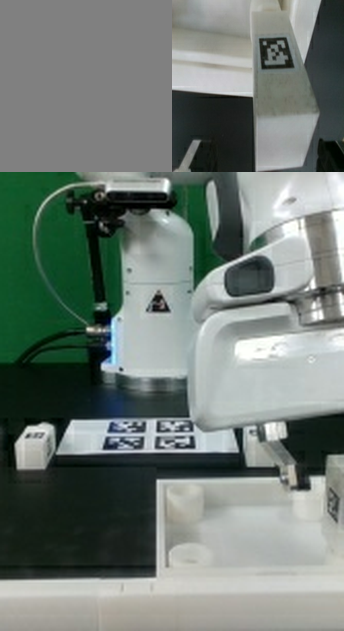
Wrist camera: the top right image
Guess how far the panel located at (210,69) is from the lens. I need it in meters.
Maybe 0.134 m.

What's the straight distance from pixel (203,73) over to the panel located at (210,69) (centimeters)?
Best guess: 0.9 cm.

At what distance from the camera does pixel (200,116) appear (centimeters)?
The camera is 20.5 cm from pixel (200,116).

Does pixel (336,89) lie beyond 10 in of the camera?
No.

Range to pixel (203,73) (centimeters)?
The depth is 13.5 cm.

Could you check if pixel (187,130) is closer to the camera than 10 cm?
No.

